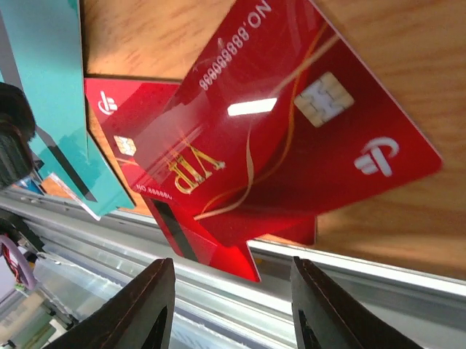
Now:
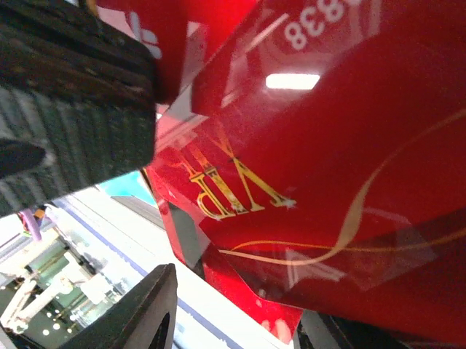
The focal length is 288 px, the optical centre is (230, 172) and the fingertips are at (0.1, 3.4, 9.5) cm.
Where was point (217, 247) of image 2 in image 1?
[192, 216]
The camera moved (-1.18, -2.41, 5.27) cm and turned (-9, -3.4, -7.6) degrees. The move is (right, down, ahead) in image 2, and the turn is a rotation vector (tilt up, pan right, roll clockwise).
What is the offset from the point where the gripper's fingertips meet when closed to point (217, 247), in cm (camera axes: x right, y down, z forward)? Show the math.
In image 1: (192, 216)
Lens distortion: small
With the camera's turn undone = (192, 216) rotated by (9, 3.4, 7.6) degrees = (207, 166)
Shift in y = 166 - 247 = -81 px
Pixels from centre = 166 - 172 = -6 px
Depth = (focal length * move down - pixels from centre * move ahead) / shift = (288 * (-2.41) - (-6) * 5.27) / (-81) = (-694.08 - (-31.62)) / (-81) = -662.46 / (-81) = 8.2 cm
Right of the camera = (x - centre x) * depth / focal length = (217 - 230) * 8.2 / 288 = -0.4 cm
Down from the camera = (y - centre y) * depth / focal length = (247 - 172) * 8.2 / 288 = 2.1 cm
Offset = (right, down, depth) - fingertips = (-0.4, 2.1, 8.2) - (0.1, 3.4, 9.5) = (-0.5, -1.3, -1.3) cm
Between the fingers? maybe
